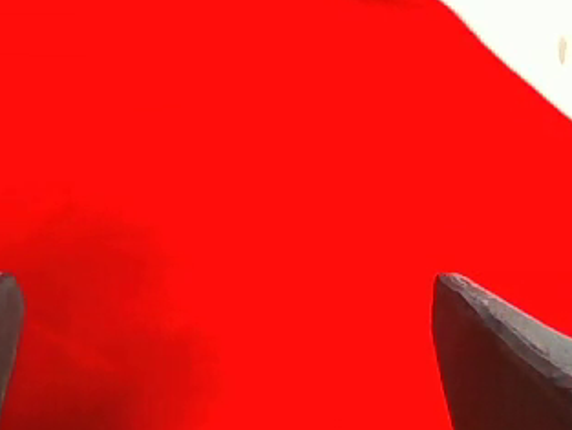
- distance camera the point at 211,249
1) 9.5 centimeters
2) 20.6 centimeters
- 2) 20.6 centimeters
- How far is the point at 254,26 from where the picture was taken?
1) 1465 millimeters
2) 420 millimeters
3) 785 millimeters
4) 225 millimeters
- 4) 225 millimeters
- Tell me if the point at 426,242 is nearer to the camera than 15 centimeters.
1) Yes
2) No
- 2) No
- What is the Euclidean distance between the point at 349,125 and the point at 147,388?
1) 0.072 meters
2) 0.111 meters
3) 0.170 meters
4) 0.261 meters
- 2) 0.111 meters
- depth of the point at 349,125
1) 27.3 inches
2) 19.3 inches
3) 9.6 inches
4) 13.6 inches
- 3) 9.6 inches
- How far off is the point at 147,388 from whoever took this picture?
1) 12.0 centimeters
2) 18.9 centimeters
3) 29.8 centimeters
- 2) 18.9 centimeters
